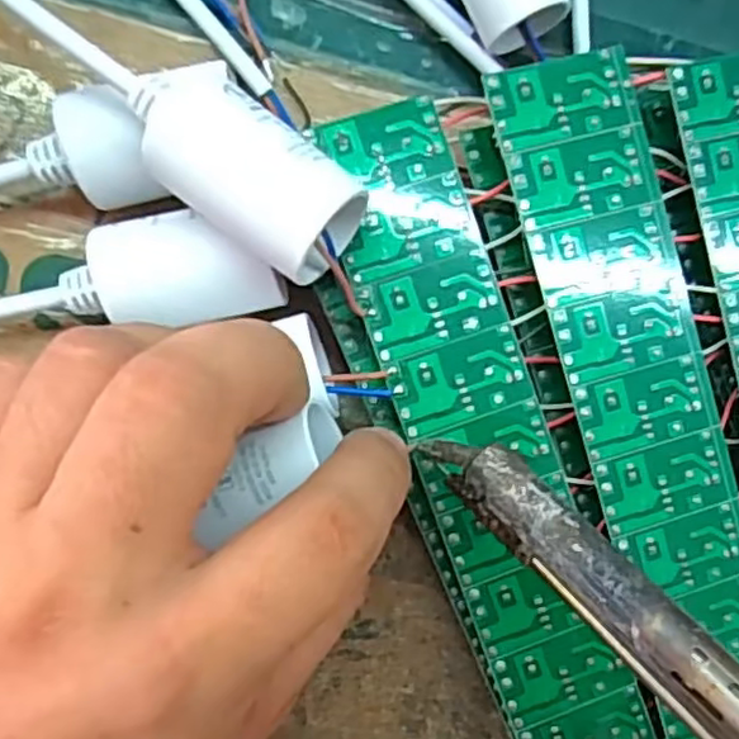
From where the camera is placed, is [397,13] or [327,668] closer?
[327,668]

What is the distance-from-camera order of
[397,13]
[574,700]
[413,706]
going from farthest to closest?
[397,13] → [413,706] → [574,700]

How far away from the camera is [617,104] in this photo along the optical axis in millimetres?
210

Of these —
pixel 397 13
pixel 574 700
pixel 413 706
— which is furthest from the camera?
pixel 397 13

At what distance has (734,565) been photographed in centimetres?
19.6

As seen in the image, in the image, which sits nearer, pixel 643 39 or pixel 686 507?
pixel 686 507

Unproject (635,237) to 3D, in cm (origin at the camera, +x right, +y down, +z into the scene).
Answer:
(7.0, -3.4, 20.6)

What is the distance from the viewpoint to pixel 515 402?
204 millimetres

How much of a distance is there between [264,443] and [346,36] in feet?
0.428

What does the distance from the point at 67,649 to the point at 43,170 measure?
129mm

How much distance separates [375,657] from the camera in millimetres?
224

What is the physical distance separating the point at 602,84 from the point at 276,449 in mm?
126

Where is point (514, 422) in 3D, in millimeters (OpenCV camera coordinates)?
(38, 14, 203)

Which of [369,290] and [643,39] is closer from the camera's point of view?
[369,290]

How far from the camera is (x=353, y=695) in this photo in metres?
0.223

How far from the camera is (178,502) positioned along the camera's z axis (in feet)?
0.476

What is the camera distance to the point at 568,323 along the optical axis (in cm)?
20.2

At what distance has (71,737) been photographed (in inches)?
5.43

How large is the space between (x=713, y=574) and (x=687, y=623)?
6.1cm

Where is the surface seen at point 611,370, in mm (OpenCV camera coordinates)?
(63, 0, 201)

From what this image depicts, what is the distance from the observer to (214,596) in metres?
0.144

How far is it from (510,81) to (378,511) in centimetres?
11.8

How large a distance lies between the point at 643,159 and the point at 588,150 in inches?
0.58
